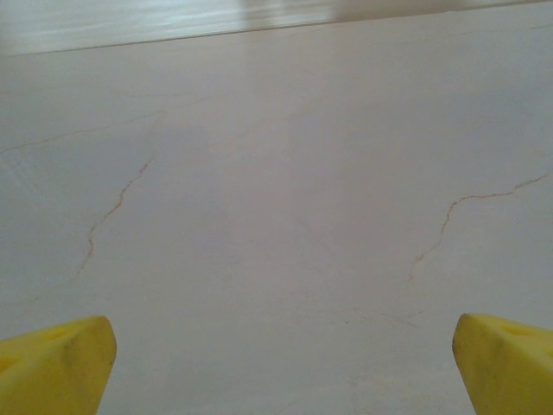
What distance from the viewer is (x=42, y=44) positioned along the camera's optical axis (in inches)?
15.09

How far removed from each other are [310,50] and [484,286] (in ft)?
0.93

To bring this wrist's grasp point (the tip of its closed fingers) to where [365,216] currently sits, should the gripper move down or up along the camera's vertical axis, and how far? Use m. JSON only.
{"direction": "up", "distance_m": 0.029}

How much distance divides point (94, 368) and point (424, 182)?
203 millimetres

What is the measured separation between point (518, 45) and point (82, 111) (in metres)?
0.42

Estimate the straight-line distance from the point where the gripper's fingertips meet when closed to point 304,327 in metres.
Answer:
0.07

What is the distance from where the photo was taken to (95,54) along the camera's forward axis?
376 millimetres

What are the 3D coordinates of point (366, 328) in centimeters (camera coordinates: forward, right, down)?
(15.9, 4.2, 5.7)

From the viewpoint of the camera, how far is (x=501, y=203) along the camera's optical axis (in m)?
0.20

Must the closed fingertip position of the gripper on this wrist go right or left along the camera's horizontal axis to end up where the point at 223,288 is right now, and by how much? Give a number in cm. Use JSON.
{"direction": "left", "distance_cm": 3.0}

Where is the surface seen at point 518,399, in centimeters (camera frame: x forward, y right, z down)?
(7.0, 5.0, 4.0)

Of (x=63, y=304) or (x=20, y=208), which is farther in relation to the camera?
(x=20, y=208)

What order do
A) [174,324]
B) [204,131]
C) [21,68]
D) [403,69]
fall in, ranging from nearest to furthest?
[174,324] < [204,131] < [403,69] < [21,68]

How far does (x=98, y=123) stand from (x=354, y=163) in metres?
0.21

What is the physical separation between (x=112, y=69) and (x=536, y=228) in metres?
0.39

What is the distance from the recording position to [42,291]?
18.2cm

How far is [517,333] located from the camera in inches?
3.05

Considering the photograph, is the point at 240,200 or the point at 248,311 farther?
the point at 240,200

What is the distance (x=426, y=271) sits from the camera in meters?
0.18

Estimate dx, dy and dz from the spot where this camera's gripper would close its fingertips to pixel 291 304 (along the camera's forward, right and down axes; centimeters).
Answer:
(7.6, 0.6, 1.4)

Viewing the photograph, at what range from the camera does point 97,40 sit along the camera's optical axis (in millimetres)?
388

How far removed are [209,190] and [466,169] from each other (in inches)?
6.75

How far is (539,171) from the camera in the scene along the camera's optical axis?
22.0 centimetres

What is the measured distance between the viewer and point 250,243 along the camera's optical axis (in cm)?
19.5

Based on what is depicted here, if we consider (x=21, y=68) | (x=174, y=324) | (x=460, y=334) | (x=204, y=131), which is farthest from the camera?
(x=21, y=68)

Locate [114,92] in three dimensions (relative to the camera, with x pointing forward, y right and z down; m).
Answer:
(0.319, -0.154, -0.109)

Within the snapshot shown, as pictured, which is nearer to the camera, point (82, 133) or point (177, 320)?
point (177, 320)
